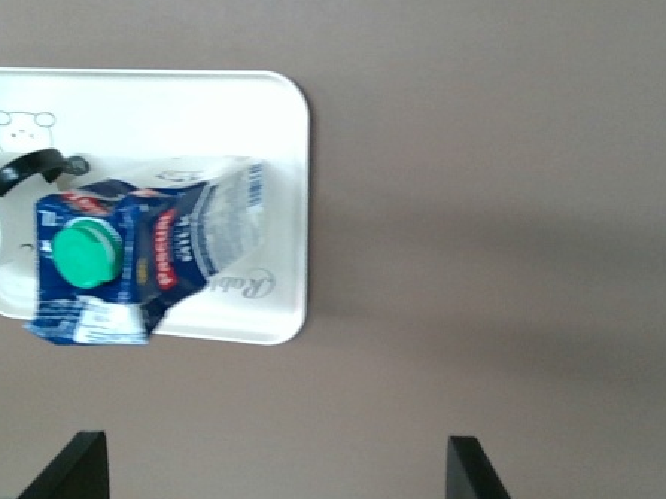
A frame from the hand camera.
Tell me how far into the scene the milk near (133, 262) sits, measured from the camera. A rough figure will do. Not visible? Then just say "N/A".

About 28cm.

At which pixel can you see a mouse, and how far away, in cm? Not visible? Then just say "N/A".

N/A

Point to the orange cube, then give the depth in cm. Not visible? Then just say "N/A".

N/A

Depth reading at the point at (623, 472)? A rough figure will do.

About 47cm.

